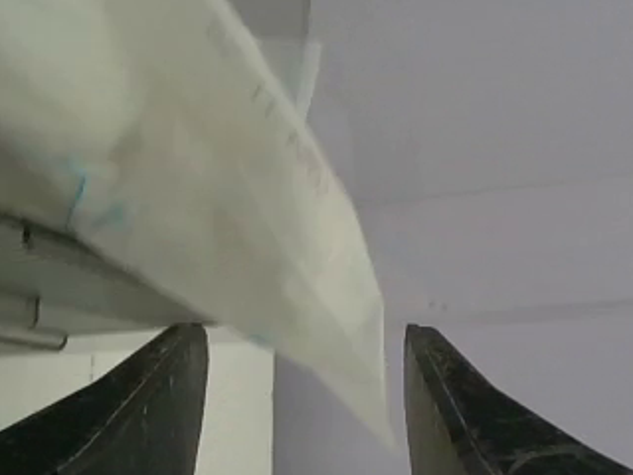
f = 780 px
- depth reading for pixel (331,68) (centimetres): 31.4
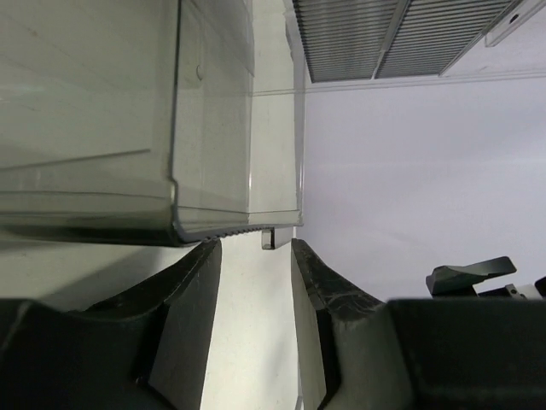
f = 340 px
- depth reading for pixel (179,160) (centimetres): 16.6
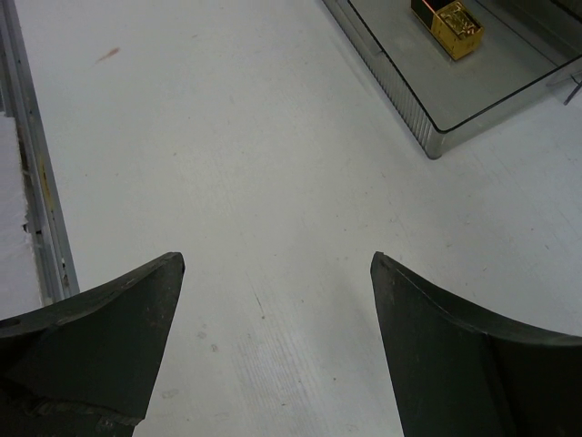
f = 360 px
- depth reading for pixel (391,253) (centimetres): 28.4
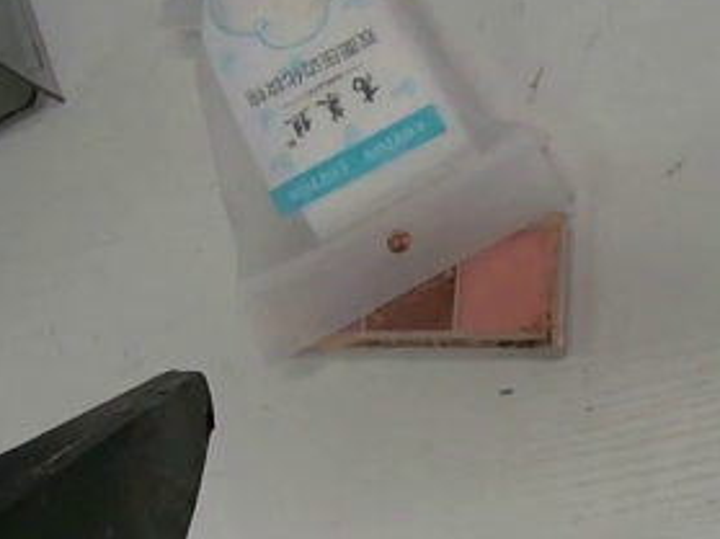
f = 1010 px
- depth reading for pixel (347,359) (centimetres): 35.3
